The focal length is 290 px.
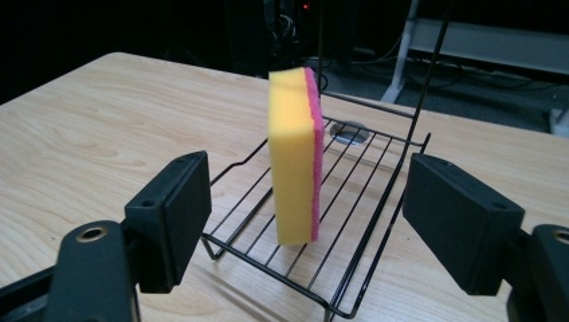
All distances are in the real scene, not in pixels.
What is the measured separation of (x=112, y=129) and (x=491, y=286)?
0.457 metres

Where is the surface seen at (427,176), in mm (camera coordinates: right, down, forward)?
(43, 5, 87)

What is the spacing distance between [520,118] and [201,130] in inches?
62.75

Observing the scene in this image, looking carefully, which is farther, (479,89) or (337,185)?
(479,89)

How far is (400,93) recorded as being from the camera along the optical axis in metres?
1.570

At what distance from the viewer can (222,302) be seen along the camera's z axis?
227 mm

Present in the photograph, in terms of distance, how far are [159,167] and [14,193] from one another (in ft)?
0.539

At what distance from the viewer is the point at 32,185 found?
34.0 cm

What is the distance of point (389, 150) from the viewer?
34.3 centimetres

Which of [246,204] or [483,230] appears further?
[246,204]

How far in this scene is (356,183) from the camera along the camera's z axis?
31.1 centimetres

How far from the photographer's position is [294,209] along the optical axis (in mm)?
188

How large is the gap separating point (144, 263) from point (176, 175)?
0.077 feet

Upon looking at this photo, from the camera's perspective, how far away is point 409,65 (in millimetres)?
1789

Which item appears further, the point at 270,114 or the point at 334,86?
the point at 334,86

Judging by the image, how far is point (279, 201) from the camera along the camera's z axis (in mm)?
182

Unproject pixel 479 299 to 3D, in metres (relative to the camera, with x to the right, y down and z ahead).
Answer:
(0.146, 0.104, 0.216)

